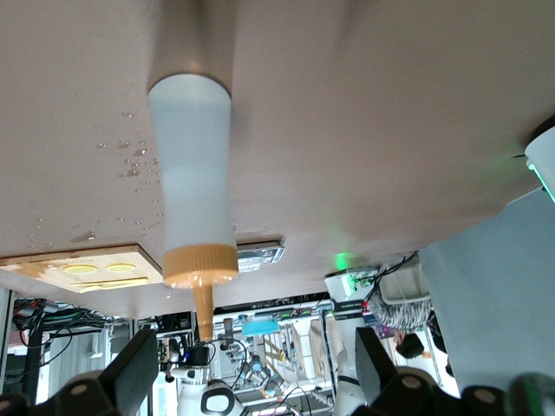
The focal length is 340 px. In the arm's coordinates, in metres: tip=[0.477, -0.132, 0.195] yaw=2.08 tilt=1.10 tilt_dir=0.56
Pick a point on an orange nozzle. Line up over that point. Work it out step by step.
Orange nozzle: at (204, 312)
Spot straight below the gripper: (227, 28)
Gap right in the picture: about -0.040 m
Gap up in the picture: about -0.074 m
Picture right, in the arm's axes = (cos(yaw), sin(yaw)) = (cos(2.08), sin(2.08)) = (-0.487, 0.873)
Picture up, in the arm's axes = (-sin(yaw), cos(yaw)) = (-0.873, -0.487)
Move = gap right * picture right + gap up * picture up = -0.040 * (-0.487, 0.873) + (-0.074) * (-0.873, -0.487) = (0.084, 0.001) m
Target = tip + move = (0.477, -0.132) + (0.084, 0.001) = (0.561, -0.131) m
Length of the move = sqrt(0.084^2 + 0.001^2) = 0.084 m
Lined up before the move (within 0.02 m)? 0.084 >= 0.02, so no
